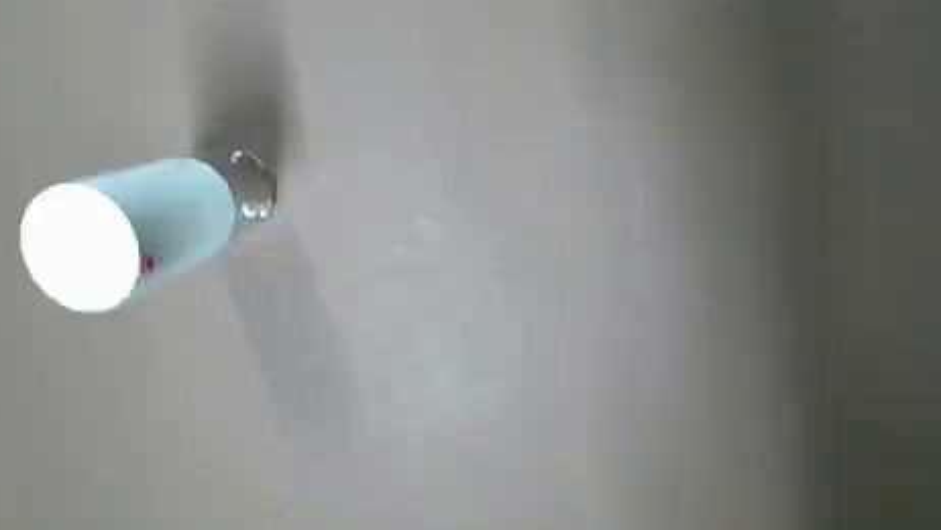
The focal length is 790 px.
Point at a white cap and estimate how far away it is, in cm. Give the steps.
Position in the image: (78, 237)
Edge pixels: (80, 184), (80, 310)
Apparent span = 310 - 184 = 126 px
True span: about 6.0 cm
Distance from the camera = focal length * true span / apparent span = 790 * 6.0 / 126 = 37.6 cm
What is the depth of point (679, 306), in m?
0.517
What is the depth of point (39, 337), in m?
0.583
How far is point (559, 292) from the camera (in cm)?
52.4
